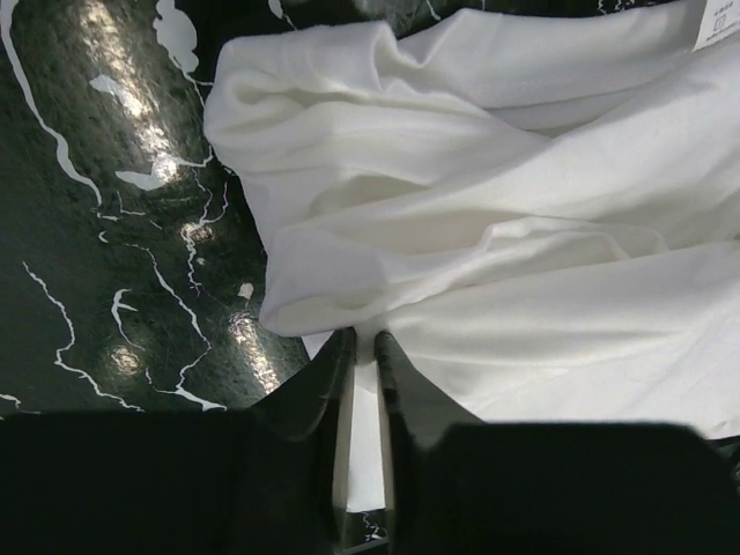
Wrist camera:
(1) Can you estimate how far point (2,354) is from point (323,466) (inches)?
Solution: The distance from point (323,466) to point (2,354) is 5.2 inches.
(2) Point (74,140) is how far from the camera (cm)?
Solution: The range from the camera to point (74,140) is 10.8 centimetres.
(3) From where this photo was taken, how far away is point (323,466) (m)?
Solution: From the lens, point (323,466) is about 0.070 metres away.
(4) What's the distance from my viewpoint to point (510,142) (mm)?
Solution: Seen from the camera, point (510,142) lies at a depth of 121 millimetres.
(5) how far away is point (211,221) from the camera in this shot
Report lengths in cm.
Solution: The estimated depth of point (211,221) from the camera is 13.1 centimetres.
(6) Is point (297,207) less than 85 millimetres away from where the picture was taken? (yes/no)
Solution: No
